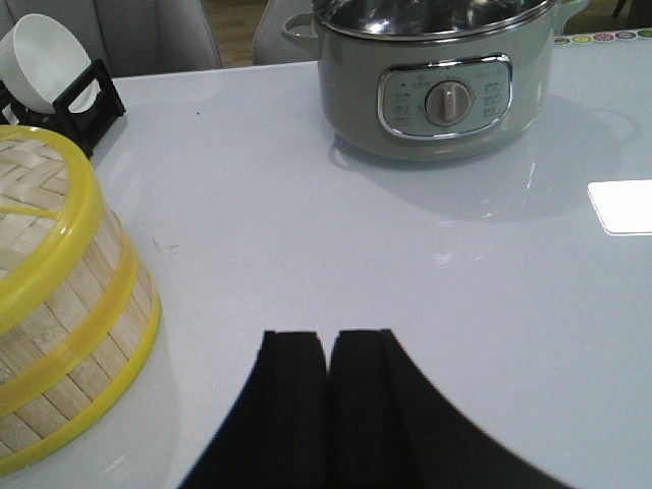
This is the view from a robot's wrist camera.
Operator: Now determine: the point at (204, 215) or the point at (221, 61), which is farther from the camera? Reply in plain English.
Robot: Of the point at (204, 215) and the point at (221, 61), the camera is farther from the point at (221, 61).
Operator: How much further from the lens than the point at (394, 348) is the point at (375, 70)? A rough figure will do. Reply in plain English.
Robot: The additional distance from the camera to the point at (375, 70), beyond the point at (394, 348), is 35 centimeters.
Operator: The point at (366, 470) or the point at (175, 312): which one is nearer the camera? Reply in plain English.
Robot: Of the two, the point at (366, 470) and the point at (175, 312), the one nearest the camera is the point at (366, 470).
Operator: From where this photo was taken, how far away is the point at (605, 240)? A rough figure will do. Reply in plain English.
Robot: The camera depth at the point at (605, 240) is 42 centimeters.
